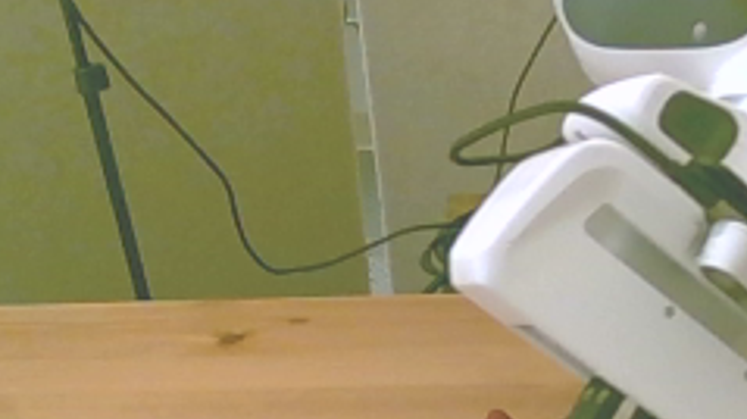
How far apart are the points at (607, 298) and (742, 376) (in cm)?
6.9
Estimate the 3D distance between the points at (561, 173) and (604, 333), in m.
0.06
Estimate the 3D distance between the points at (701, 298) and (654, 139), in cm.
6.9
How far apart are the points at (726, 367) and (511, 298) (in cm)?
9.8
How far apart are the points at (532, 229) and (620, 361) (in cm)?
6.2
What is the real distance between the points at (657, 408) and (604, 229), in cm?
7.3
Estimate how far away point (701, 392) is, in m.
0.49
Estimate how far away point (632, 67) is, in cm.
53.1
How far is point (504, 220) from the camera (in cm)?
45.0
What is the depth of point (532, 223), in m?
0.45
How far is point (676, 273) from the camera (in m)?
0.48
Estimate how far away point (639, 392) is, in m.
0.48
